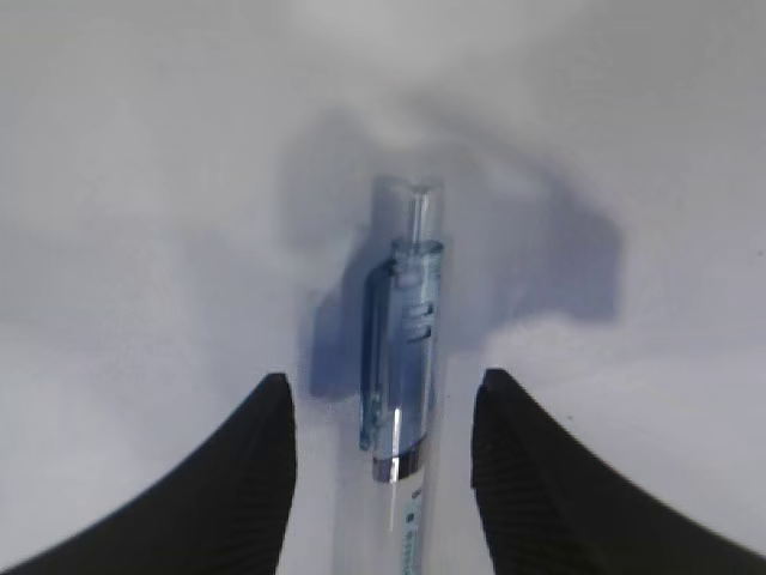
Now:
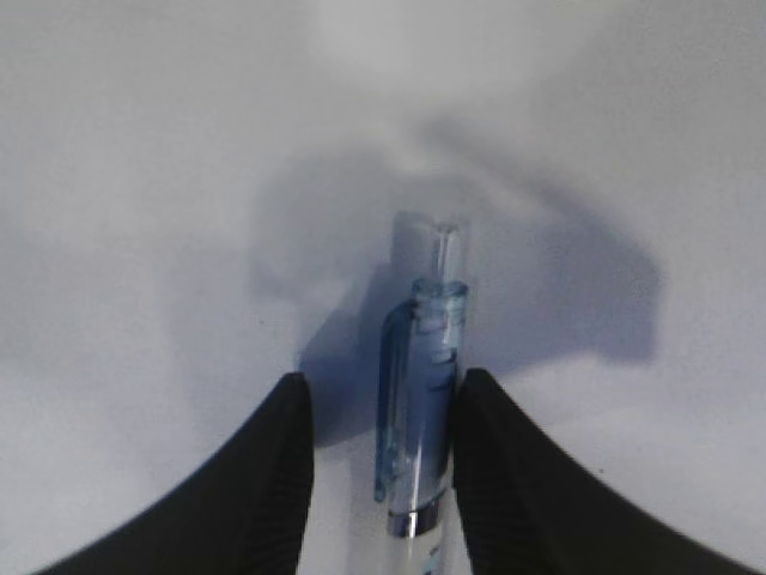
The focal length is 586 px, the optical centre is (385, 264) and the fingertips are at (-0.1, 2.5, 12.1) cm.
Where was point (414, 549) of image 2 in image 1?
[398, 492]
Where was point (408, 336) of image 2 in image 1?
[388, 292]
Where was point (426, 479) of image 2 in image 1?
[407, 425]
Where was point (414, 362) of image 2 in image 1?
[394, 316]
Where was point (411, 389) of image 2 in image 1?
[391, 342]
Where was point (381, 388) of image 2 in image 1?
[364, 342]
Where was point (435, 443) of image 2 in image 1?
[414, 392]
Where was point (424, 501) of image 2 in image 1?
[405, 446]
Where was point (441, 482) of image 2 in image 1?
[421, 427]
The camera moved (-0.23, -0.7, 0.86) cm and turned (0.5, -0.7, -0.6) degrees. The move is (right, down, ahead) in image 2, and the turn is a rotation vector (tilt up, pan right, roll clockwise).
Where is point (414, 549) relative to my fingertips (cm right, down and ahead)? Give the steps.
In image 1: (398, 492)
Lens distortion: small
Without the rotation = (398, 492) rotated by (-0.5, 0.7, 0.6) degrees = (403, 498)
Shift in y = 498 - 549 = -51 px
Pixels from centre = 498 - 264 = 234 px
Depth = (focal length * move down - pixels from centre * move ahead) / shift = (586 * (-0.7) - 234 * 0.86) / (-51) = (-410.2 - 201.24) / (-51) = -611.44 / (-51) = 12.0 cm
Right of the camera = (x - centre x) * depth / focal length = (414 - 385) * 12.0 / 586 = 0.6 cm
Down from the camera = (y - centre y) * depth / focal length = (549 - 264) * 12.0 / 586 = 5.8 cm
From the fingertips = (right, down, depth) - fingertips = (0.6, 5.8, 12.0) - (-0.1, 2.5, 12.1) = (0.7, 3.3, -0.1) cm
If I closed now, would that point be between the fingertips? no
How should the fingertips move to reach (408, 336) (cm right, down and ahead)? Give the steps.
In image 1: (388, 292)
Lens distortion: small
Without the rotation = (388, 292) rotated by (-0.5, 0.7, 0.6) degrees = (395, 297)
Shift in y = 297 - 336 = -39 px
Pixels from centre = 297 - 264 = 33 px
Depth = (focal length * move down - pixels from centre * move ahead) / shift = (586 * (-0.7) - 33 * 0.86) / (-39) = (-410.2 - 28.38) / (-39) = -438.58 / (-39) = 11.2 cm
Right of the camera = (x - centre x) * depth / focal length = (408 - 385) * 11.2 / 586 = 0.4 cm
Down from the camera = (y - centre y) * depth / focal length = (336 - 264) * 11.2 / 586 = 1.4 cm
From the fingertips = (right, down, depth) - fingertips = (0.4, 1.4, 11.2) - (-0.1, 2.5, 12.1) = (0.5, -1.1, -0.9) cm
If I closed now, would that point be between the fingertips? maybe
